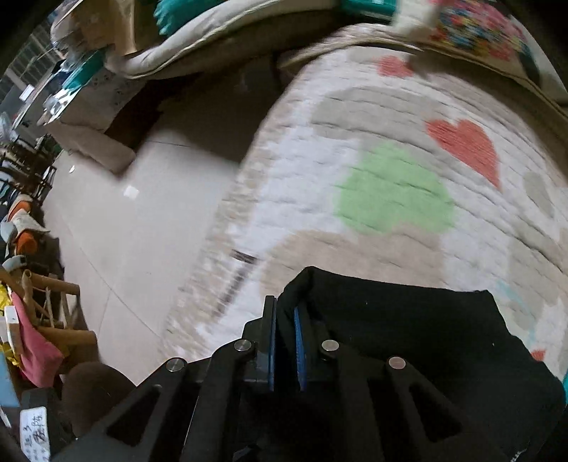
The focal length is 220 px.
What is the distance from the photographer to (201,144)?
2.330 feet

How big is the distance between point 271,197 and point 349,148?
8.7 centimetres

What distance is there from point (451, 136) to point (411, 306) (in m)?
0.187

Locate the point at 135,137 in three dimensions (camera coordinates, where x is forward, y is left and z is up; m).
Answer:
(0.752, 0.666, 0.493)

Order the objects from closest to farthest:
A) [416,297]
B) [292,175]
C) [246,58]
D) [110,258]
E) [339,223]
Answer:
[416,297] → [339,223] → [292,175] → [246,58] → [110,258]

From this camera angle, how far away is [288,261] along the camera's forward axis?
0.550 ft

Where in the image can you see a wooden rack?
(39, 302)

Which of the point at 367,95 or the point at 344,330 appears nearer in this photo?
the point at 344,330

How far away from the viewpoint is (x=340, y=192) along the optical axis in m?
0.173

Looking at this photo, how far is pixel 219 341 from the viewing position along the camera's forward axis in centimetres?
16.9

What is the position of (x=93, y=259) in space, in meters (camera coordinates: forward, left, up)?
(0.702, 0.824, -0.062)

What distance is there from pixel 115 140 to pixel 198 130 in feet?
1.317

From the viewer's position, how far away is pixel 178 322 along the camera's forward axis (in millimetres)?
212

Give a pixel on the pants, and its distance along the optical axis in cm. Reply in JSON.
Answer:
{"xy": [408, 331], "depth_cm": 11.9}

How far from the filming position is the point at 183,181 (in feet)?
2.229

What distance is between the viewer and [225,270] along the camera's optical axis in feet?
0.620

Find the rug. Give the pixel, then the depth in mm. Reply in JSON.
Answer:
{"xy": [391, 149], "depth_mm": 171}

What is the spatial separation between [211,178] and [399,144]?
602mm

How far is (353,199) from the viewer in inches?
6.61
